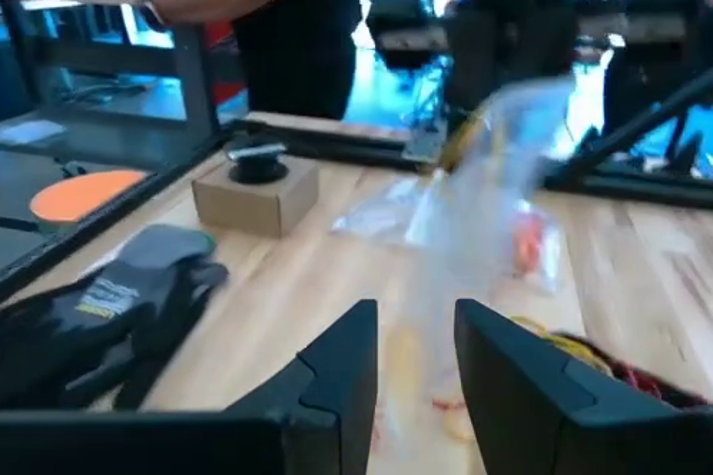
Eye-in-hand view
[request] You're trying to reach the small cardboard box at (258, 209). Move left or right?
[reply] left
[request] From the hand camera, give the glove at (42, 344)'s vertical offset from the gripper centerline. Answer in centimetres.
[reply] down 12.3
[request] Quick one: lateral offset from the jaws to the glove at (42, 344)? Answer in centimetres.
[reply] left 24.9
